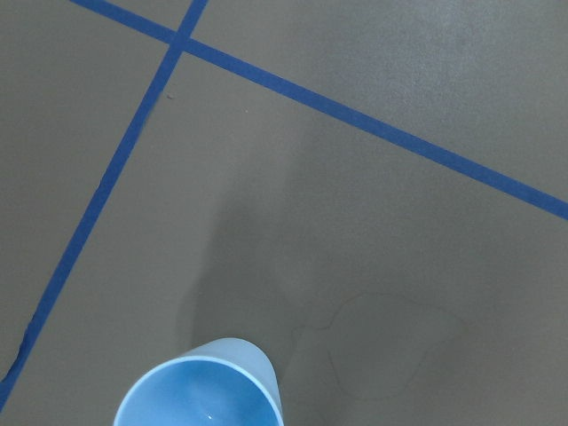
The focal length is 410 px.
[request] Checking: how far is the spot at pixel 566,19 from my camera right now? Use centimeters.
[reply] It's about 26.5 centimeters away.
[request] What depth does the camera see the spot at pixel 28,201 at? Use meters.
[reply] Close to 0.276 meters.
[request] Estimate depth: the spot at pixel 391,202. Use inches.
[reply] 10.3 inches, roughly.
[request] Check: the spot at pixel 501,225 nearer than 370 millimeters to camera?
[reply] yes
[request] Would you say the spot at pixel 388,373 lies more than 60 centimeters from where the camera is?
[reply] no
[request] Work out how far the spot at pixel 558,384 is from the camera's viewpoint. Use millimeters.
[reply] About 250 millimeters from the camera.
